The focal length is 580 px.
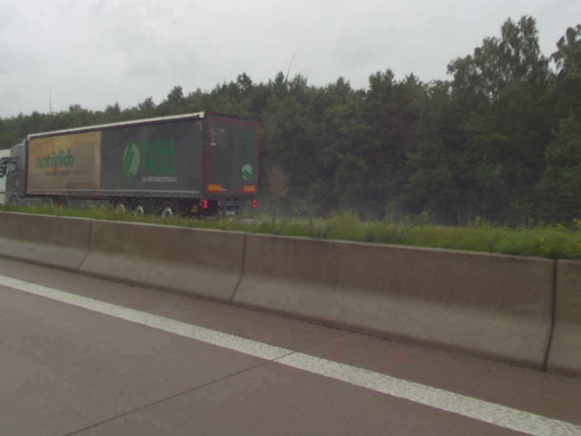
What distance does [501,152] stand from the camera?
172 ft

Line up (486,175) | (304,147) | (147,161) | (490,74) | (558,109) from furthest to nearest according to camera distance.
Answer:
(558,109) → (490,74) → (486,175) → (147,161) → (304,147)

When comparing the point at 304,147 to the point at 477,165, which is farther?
the point at 477,165

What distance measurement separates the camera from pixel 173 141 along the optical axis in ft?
67.5

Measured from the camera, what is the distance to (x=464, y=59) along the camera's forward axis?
55048 mm

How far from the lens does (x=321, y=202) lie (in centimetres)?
1962

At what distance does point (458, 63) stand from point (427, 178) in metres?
13.1

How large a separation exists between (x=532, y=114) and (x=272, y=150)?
3984 cm

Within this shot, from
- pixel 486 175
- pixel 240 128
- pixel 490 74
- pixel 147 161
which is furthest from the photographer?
pixel 490 74

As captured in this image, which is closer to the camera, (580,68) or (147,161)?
(147,161)

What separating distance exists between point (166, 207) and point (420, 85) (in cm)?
3568

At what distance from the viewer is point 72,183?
2563cm

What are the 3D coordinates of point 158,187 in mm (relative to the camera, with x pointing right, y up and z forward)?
(-4773, 1118, 21198)

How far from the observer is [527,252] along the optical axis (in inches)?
185

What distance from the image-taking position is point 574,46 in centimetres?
5427

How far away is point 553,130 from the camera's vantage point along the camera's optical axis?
55514mm

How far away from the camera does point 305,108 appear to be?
19392 millimetres

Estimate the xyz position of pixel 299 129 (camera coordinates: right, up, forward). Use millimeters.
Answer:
(327, 2960, 19649)

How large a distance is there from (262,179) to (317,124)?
2.90m

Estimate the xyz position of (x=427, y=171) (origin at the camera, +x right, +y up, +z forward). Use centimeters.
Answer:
(1220, 405, 5055)

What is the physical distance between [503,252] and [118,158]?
67.1 ft

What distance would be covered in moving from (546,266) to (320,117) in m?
15.2

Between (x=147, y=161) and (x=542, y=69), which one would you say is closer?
(x=147, y=161)
